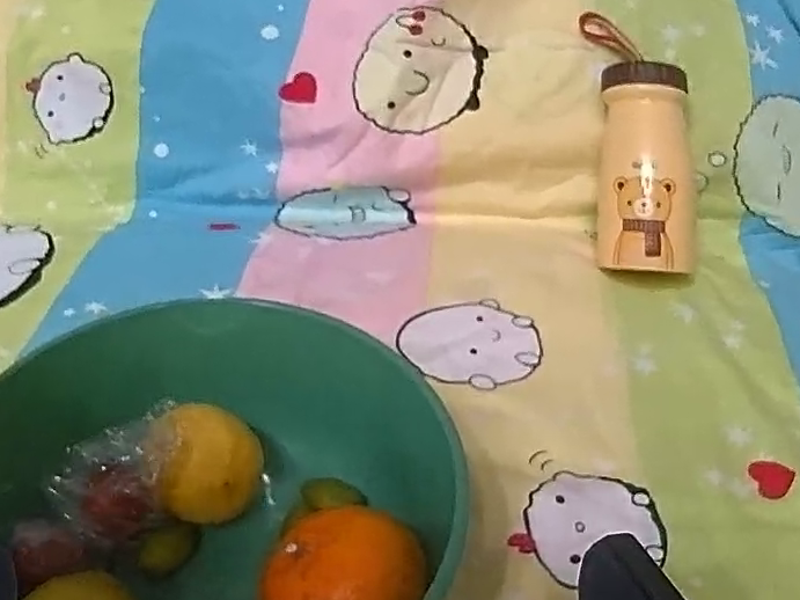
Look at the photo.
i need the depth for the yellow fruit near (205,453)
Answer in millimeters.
293 millimeters
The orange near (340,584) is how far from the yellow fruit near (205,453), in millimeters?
88 millimeters
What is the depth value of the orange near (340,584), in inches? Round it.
9 inches
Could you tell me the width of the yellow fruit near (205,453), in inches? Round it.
2 inches
